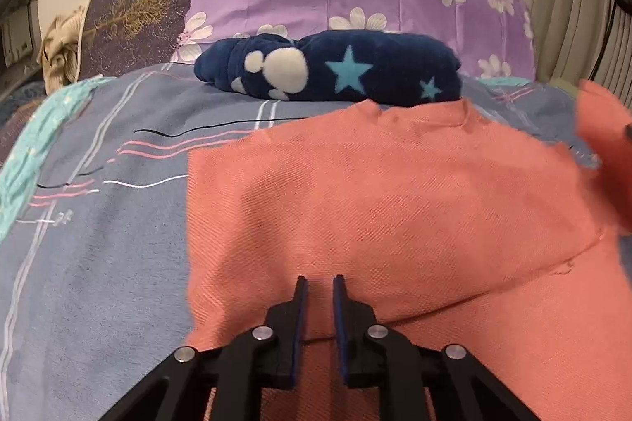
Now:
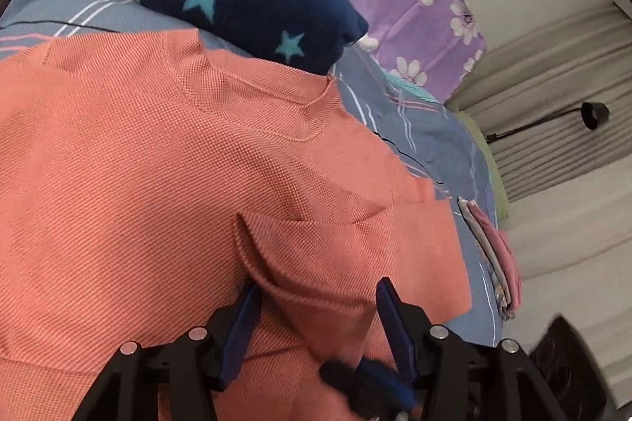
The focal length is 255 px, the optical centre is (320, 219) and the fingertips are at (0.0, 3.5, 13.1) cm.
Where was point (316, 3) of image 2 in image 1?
[426, 52]
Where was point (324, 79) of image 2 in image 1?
[461, 102]
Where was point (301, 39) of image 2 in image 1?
[434, 81]
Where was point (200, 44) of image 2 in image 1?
[378, 108]
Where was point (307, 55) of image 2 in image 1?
[443, 91]
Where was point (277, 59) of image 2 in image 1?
[426, 101]
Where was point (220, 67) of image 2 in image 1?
[404, 117]
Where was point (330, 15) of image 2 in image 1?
[438, 56]
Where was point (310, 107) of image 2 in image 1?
[467, 124]
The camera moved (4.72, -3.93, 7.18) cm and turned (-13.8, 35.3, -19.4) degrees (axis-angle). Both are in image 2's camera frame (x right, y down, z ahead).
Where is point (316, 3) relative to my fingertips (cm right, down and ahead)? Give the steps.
In image 1: (426, 52)
Lens distortion: too large to triangulate
Depth by eye ≈ 14.6 cm
Right of the camera ≈ -0.4 cm
Down from the camera ≈ -16.9 cm
Offset = (right, down, depth) - fingertips = (-0.4, -16.9, 14.6) - (0.0, 3.5, 13.1) = (-0.4, -20.4, 1.5) cm
If I closed now, would that point be between the fingertips? no
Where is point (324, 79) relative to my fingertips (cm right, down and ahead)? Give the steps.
In image 1: (461, 102)
Lens distortion: too large to triangulate
Depth by eye ≈ 19.0 cm
Right of the camera ≈ 0.3 cm
Down from the camera ≈ -11.7 cm
Offset = (right, down, depth) - fingertips = (0.3, -11.7, 19.0) - (0.0, 3.5, 13.1) = (0.3, -15.2, 5.9) cm
If I closed now, would that point be between the fingertips? no
